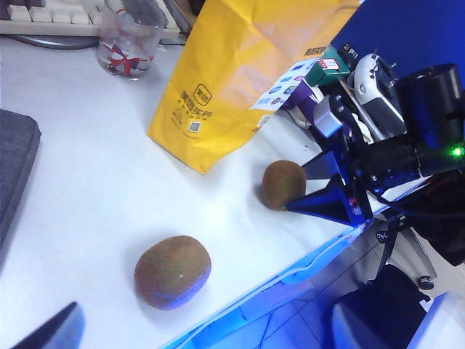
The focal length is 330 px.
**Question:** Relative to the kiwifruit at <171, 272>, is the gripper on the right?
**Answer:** Yes

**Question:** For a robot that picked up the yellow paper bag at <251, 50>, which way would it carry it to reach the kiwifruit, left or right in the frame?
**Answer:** Left

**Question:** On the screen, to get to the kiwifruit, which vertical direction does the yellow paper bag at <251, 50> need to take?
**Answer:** Down

